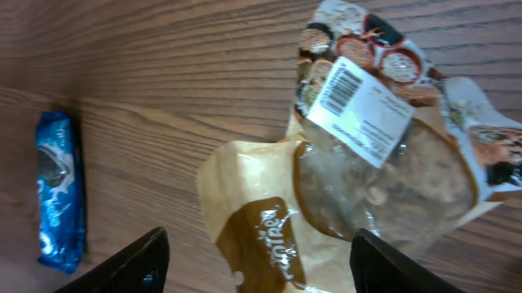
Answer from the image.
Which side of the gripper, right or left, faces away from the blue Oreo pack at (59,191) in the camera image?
right

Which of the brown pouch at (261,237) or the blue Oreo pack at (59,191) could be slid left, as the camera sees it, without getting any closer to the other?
the blue Oreo pack

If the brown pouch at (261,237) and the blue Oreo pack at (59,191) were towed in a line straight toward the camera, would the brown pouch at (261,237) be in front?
yes

